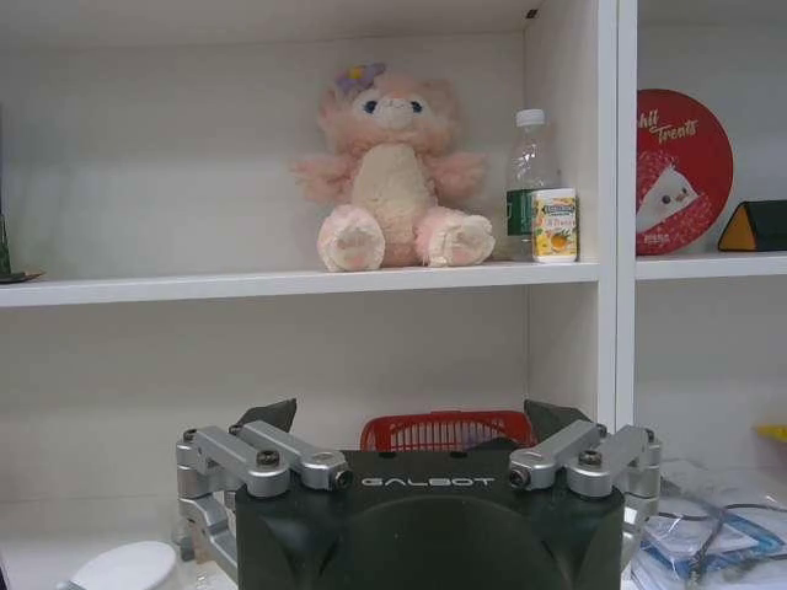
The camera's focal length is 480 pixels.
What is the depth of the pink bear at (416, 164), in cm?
60.1
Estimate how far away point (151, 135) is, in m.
0.687
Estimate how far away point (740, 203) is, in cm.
64.1
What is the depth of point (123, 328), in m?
0.717
